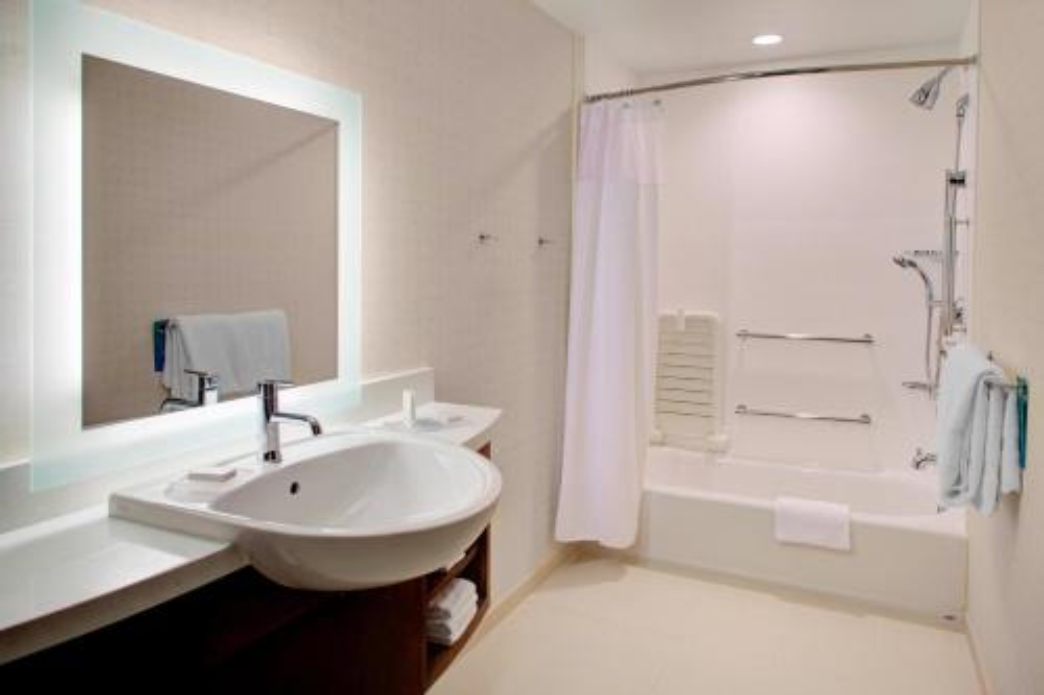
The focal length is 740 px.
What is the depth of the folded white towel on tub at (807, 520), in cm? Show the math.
Endpoints: (773, 518), (850, 528)
True size ~ 31.6 cm
Apparent size = sqrt((850 - 773)**2 + (528 - 518)**2) = 78 px
Depth = focal length * true size / apparent size = 740 * 31.6 / 78 = 299.8 cm
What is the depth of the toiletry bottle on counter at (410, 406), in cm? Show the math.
Endpoints: (409, 389), (409, 427)
True size ~ 9.9 cm
Apparent size = 427 - 389 = 38 px
Depth = focal length * true size / apparent size = 740 * 9.9 / 38 = 192.8 cm
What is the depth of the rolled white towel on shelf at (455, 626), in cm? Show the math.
Endpoints: (425, 621), (472, 621)
True size ~ 10.7 cm
Apparent size = 472 - 425 = 47 px
Depth = focal length * true size / apparent size = 740 * 10.7 / 47 = 168.5 cm
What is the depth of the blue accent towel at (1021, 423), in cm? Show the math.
Endpoints: (1022, 377), (1024, 468)
True size ~ 23.0 cm
Apparent size = sqrt((1024 - 1022)**2 + (468 - 377)**2) = 91 px
Depth = focal length * true size / apparent size = 740 * 23.0 / 91 = 187.0 cm
